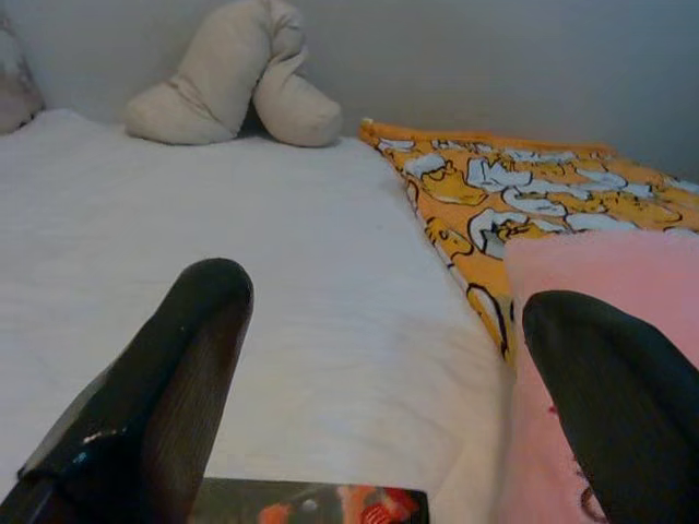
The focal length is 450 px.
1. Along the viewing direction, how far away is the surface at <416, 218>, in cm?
69.0
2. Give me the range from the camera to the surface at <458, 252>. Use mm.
566
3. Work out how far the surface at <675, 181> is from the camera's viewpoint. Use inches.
39.8
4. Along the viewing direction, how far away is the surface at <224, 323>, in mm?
84
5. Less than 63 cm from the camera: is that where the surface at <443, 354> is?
yep
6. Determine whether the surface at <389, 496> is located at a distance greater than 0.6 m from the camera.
nope
